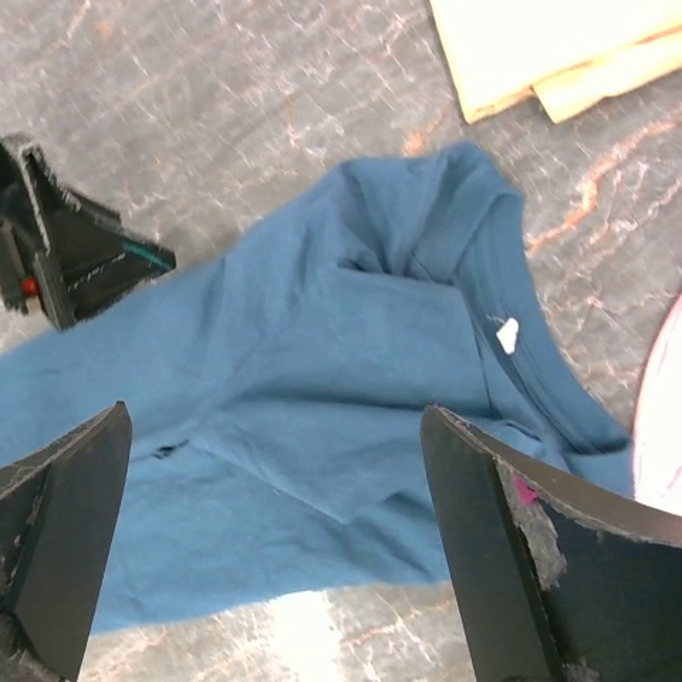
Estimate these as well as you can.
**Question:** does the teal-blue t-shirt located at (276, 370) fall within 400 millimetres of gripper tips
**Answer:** Yes.

